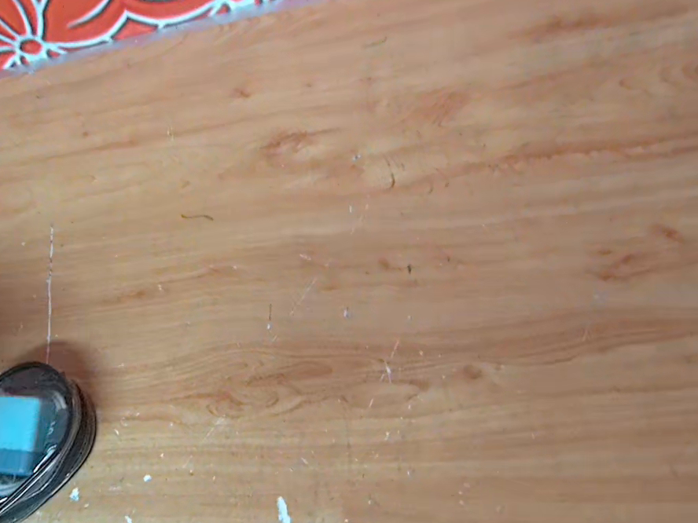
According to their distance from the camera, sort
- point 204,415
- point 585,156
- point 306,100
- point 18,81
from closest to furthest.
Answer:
point 204,415
point 585,156
point 306,100
point 18,81

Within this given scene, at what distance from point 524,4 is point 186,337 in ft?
1.181

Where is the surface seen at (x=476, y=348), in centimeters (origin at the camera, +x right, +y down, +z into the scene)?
(7.0, 4.9, 34.2)

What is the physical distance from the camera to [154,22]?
53.5cm

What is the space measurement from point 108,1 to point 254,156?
0.833 feet

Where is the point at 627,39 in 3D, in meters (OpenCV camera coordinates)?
(0.187, -0.146, 0.447)

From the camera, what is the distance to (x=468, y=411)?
32.5 cm

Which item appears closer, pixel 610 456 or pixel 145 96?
pixel 610 456

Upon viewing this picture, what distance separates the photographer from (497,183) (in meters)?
0.396

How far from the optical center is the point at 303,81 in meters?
0.457

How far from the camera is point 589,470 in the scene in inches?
12.21

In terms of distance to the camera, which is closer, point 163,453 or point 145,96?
point 163,453

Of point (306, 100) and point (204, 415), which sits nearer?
point (204, 415)

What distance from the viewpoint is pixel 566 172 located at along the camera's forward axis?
0.396 m

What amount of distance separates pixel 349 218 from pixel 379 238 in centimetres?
2.6

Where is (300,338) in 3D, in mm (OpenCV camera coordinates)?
(-35, 47, 350)

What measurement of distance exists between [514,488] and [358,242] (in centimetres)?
16.5

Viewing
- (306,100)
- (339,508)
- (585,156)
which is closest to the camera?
(339,508)

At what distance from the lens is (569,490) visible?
306 mm

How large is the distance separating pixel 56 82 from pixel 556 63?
1.442 feet

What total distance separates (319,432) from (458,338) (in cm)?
9.9

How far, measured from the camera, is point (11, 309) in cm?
36.8

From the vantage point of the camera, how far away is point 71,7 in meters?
0.501
